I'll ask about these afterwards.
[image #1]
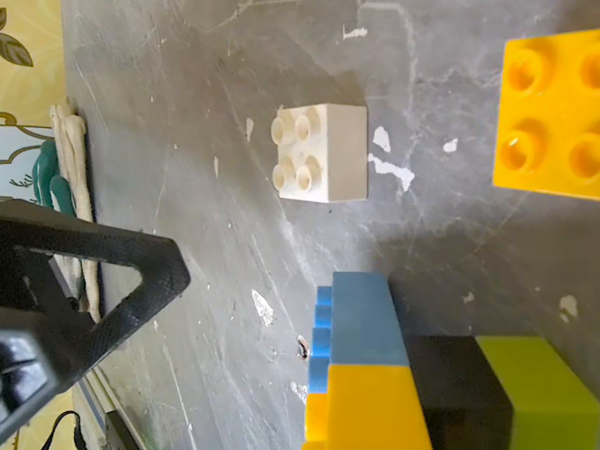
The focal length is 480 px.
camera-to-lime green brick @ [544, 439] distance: 10 cm
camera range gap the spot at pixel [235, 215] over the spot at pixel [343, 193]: 9 cm
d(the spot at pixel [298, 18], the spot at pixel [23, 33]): 52 cm
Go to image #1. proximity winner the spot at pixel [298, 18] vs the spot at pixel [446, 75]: the spot at pixel [446, 75]
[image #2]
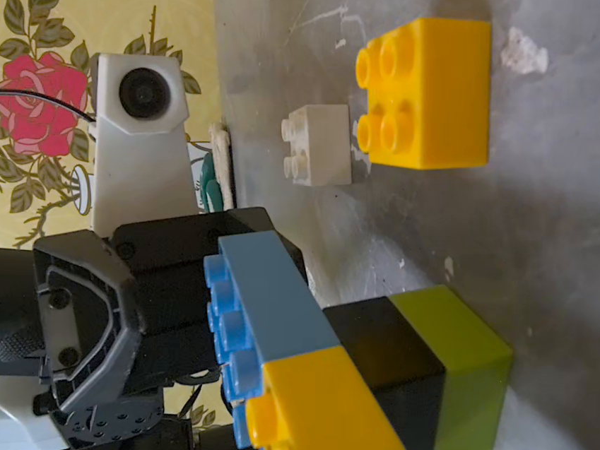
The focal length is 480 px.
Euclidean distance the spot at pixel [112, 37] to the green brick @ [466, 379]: 72 cm
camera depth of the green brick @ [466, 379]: 11 cm
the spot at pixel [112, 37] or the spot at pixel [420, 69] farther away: the spot at pixel [112, 37]
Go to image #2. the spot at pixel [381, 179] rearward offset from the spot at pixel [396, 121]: 6 cm
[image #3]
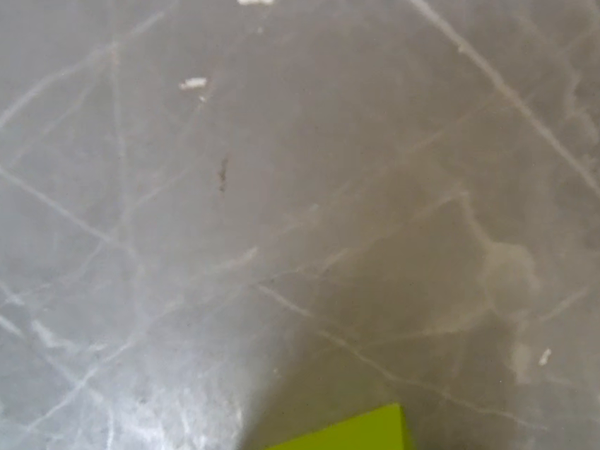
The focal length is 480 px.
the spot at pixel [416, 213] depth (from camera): 9 cm
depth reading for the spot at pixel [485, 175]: 8 cm
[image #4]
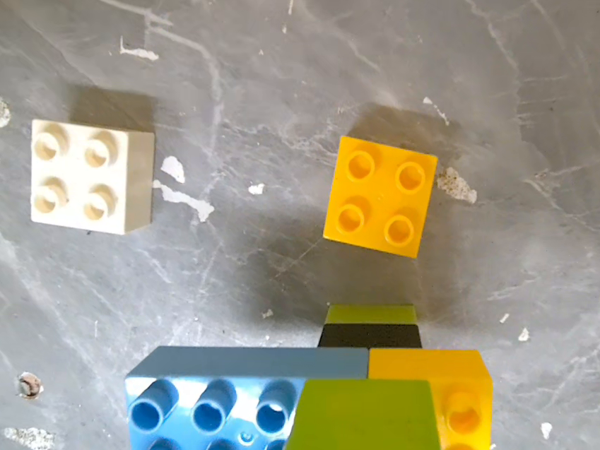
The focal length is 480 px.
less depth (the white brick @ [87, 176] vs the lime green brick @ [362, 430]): the lime green brick
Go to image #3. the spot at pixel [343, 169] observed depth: 9 cm
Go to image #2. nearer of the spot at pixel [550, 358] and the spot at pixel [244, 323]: the spot at pixel [550, 358]
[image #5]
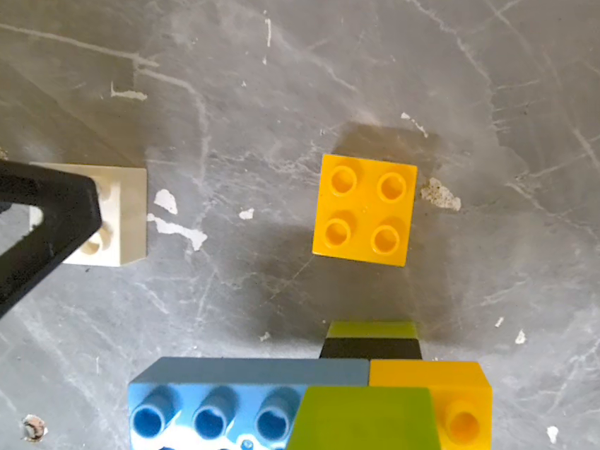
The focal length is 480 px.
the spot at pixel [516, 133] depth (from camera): 15 cm
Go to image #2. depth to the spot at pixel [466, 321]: 12 cm
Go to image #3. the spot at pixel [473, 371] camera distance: 9 cm
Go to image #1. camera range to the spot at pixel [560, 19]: 11 cm
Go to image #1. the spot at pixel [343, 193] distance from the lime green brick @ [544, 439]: 10 cm
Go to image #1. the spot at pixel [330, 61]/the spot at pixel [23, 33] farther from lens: the spot at pixel [23, 33]
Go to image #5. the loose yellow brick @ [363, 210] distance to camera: 14 cm
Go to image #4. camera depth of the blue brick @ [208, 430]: 12 cm
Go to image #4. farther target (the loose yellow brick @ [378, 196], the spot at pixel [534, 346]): the spot at pixel [534, 346]
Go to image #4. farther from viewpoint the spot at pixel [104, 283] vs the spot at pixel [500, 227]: the spot at pixel [104, 283]
